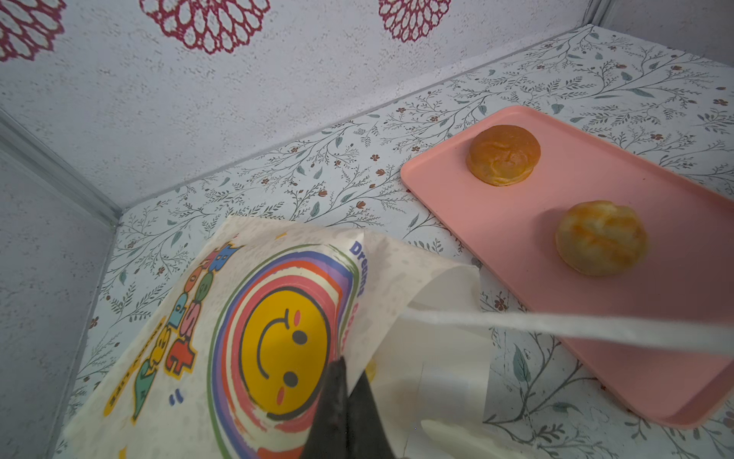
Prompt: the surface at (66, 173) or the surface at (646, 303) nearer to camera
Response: Pretty sure it's the surface at (646, 303).

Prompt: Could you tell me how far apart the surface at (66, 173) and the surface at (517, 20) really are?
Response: Just about 97.6 centimeters.

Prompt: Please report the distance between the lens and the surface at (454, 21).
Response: The surface at (454, 21) sits about 54.3 centimeters away.

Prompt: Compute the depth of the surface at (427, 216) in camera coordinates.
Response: I'd say 37.6 centimeters.

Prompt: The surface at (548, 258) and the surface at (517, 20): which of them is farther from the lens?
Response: The surface at (517, 20) is farther.

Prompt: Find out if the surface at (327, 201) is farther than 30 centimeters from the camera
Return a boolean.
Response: True

